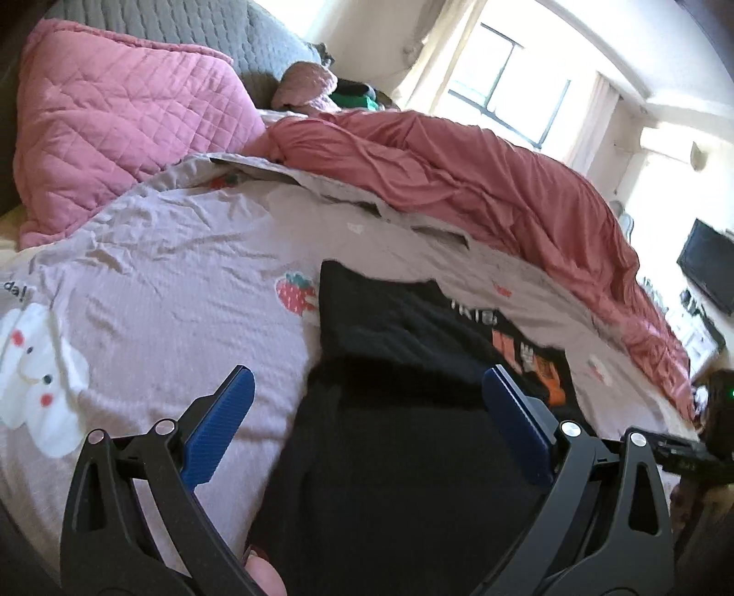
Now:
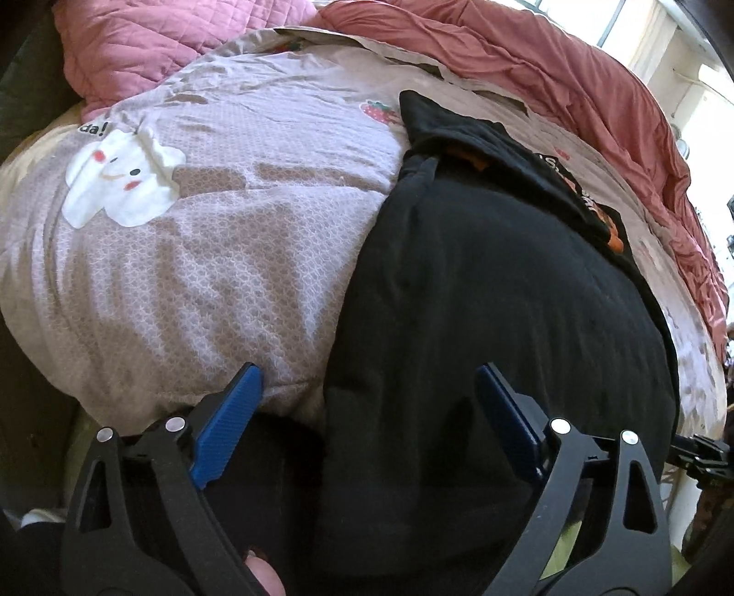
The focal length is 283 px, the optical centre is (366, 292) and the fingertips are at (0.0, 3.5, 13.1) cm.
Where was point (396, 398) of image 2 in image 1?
out of view
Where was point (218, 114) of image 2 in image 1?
[124, 301]
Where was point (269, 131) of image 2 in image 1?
[169, 342]
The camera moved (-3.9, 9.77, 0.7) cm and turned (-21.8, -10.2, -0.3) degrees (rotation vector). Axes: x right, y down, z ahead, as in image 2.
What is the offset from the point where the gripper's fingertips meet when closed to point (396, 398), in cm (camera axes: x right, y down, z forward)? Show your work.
In image 1: out of view, so can't triangulate
Estimated depth ≈ 10.8 cm
Right of the camera ≈ 1.2 cm
Down from the camera ≈ 4.2 cm
Offset = (right, down, depth) - fingertips = (1.2, 4.2, 10.8) - (0.0, 3.5, 13.1) = (1.2, 0.7, -2.3) cm
Is that point where the fingertips would close? yes
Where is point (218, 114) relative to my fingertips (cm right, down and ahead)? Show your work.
In image 1: (124, 301)
Lens distortion: too large to triangulate
Estimated depth ≈ 19.7 cm
Right of the camera ≈ -13.8 cm
Down from the camera ≈ -16.6 cm
Offset = (right, down, depth) - fingertips = (-13.8, -16.6, 19.7) - (0.0, 3.5, 13.1) = (-13.8, -20.1, 6.6) cm
Is that point where the fingertips would close? no
